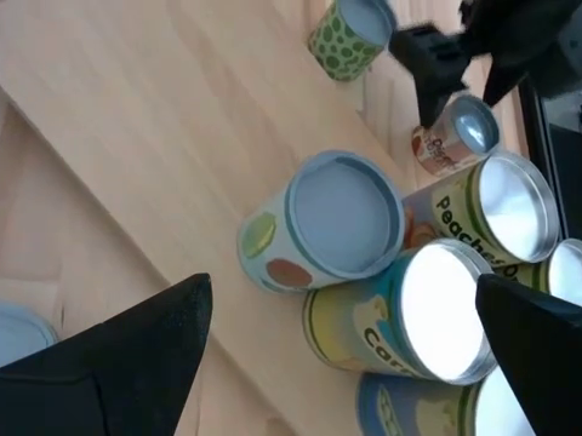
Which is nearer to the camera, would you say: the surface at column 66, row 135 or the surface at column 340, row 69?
The surface at column 66, row 135
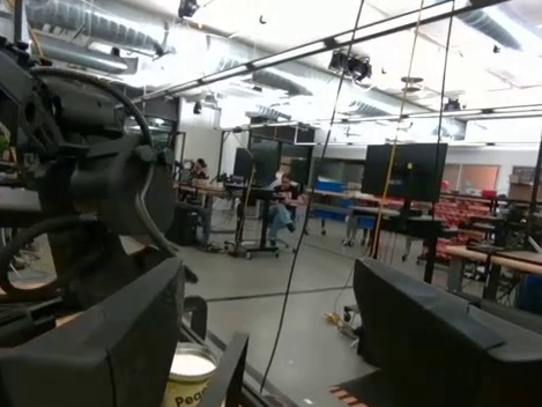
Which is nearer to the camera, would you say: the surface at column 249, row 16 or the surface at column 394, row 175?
The surface at column 394, row 175
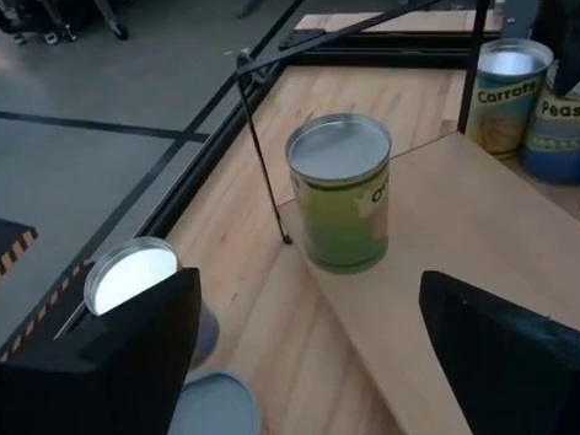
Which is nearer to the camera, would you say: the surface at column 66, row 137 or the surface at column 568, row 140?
The surface at column 568, row 140
